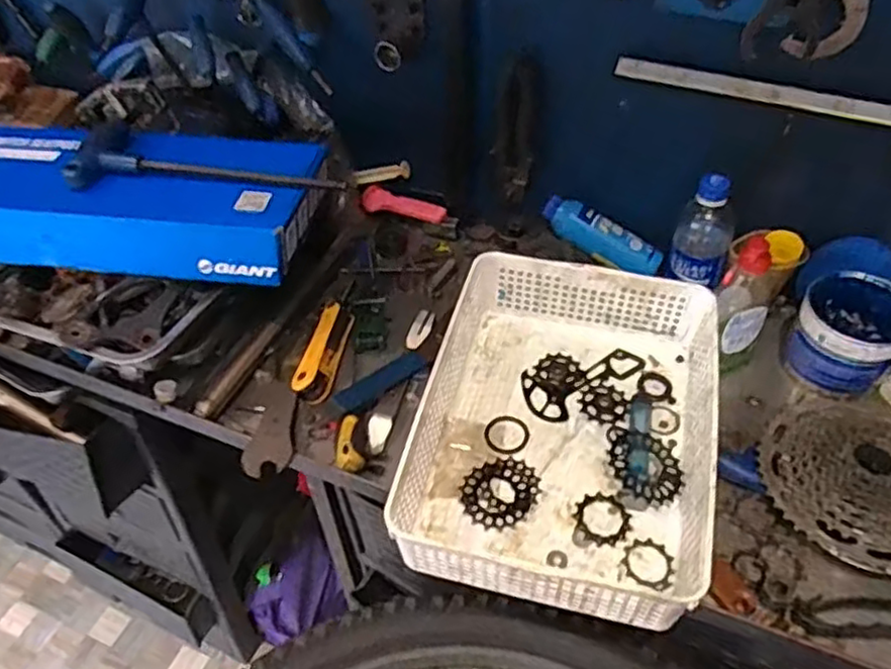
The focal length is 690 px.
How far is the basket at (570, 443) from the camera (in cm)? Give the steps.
Edge pixels: (554, 260), (556, 608)
Physical size ≈ 32.3 cm
Size in pixels = √((556 − 554)² + (608 − 260)²) = 348 px
Distance from the camera = focal length × physical size / size in pixels = 690 × 32.3 / 348 = 64.0 cm
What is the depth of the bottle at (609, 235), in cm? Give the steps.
Edge pixels: (545, 204), (657, 272)
Physical size ≈ 15.8 cm
Size in pixels = √((657 − 545)² + (272 − 204)²) = 131 px
Distance from the camera = focal length × physical size / size in pixels = 690 × 15.8 / 131 = 83.2 cm
